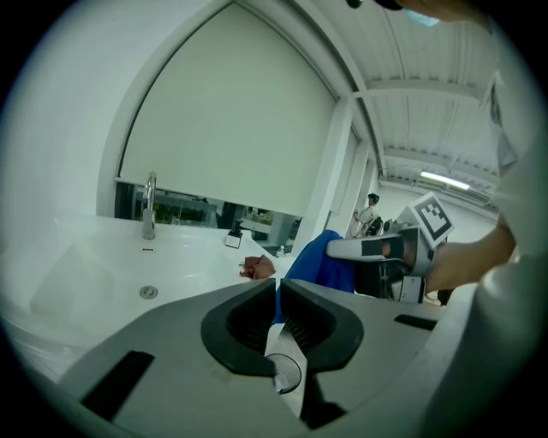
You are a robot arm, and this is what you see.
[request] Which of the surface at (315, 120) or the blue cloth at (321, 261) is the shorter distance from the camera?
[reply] blue cloth at (321, 261)
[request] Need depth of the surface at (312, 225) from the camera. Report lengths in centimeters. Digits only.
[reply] 123.0
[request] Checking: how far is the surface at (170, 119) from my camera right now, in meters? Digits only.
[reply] 0.449
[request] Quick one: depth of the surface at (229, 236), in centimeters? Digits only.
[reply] 57.5
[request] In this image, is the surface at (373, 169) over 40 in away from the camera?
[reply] yes
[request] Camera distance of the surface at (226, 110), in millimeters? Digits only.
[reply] 592
